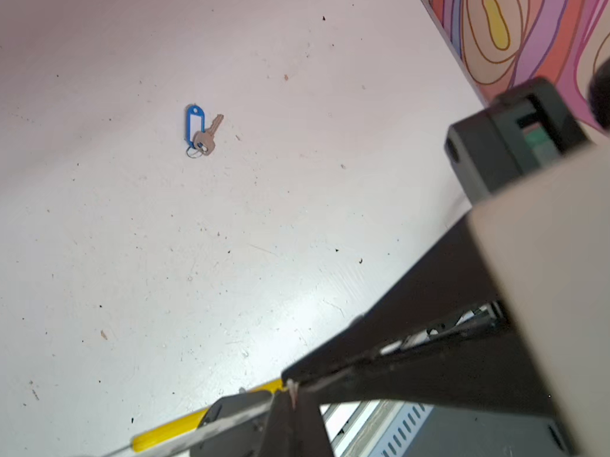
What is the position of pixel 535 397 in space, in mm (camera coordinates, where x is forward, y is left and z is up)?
(95, -52, -35)

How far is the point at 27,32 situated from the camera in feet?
1.250

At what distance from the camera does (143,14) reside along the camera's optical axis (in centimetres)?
43.7

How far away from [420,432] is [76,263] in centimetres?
46.4

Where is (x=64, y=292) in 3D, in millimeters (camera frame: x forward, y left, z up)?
(378, 233, -57)

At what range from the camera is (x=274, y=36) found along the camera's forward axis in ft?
1.689

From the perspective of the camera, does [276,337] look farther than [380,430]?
No

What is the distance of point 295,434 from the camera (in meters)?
0.081

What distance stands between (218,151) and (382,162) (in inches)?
9.58

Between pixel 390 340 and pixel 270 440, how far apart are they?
4.5 cm

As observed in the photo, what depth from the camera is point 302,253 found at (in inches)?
19.69

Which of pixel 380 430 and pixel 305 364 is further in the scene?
pixel 380 430

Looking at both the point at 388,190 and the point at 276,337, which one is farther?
the point at 388,190

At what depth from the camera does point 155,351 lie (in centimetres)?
41.1

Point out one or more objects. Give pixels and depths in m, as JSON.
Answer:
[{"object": "blue-tagged key", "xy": [196, 126], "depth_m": 0.453}]

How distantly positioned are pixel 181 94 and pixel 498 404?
44.1 centimetres

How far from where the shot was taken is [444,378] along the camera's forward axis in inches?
4.10

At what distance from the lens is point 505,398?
0.320ft
